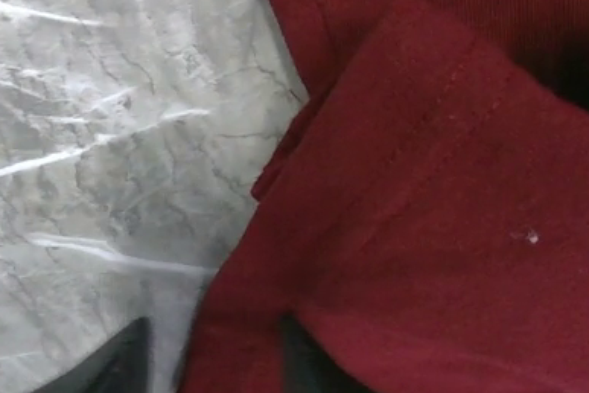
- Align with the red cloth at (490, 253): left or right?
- right
